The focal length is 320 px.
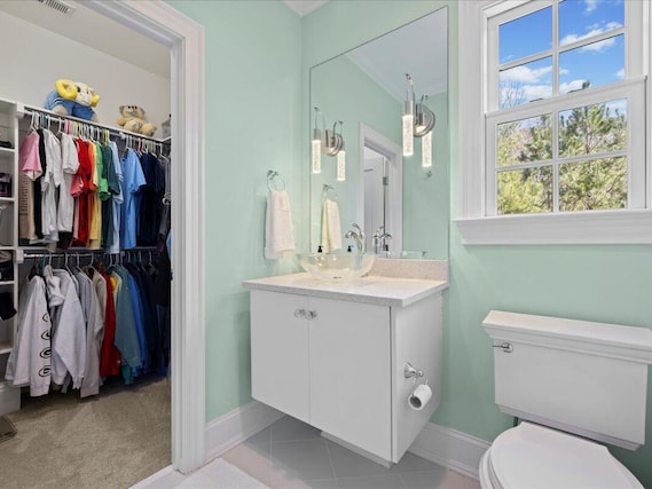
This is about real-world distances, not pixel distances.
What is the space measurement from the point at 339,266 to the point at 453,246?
0.57 m

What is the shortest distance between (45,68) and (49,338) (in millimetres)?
2080

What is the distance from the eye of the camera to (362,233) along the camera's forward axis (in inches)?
77.0

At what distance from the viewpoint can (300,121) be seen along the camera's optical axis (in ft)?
7.18

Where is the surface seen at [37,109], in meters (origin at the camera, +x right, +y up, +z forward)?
(-1.98, 0.92, 2.10)

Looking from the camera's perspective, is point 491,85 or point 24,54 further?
point 24,54

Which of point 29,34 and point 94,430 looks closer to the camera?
point 94,430

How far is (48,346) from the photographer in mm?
2032

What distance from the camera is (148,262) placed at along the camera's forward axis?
2767 mm

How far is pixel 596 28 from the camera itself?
1.36m

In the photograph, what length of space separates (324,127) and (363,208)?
2.03 ft

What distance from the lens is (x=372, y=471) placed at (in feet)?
5.06

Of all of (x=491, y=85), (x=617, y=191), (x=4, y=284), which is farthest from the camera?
(x=4, y=284)

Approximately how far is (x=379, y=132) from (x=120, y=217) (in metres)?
1.98

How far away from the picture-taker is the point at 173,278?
4.99 ft

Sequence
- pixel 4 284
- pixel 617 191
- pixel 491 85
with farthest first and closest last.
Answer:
pixel 4 284
pixel 491 85
pixel 617 191

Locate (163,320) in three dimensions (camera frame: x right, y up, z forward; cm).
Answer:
(-131, -61, 251)

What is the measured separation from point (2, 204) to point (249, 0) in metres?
2.13

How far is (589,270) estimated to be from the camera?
131 centimetres

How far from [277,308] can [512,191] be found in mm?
1232

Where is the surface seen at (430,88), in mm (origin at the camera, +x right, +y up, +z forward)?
(535, 805, 1683)

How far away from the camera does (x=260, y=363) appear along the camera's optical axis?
163cm
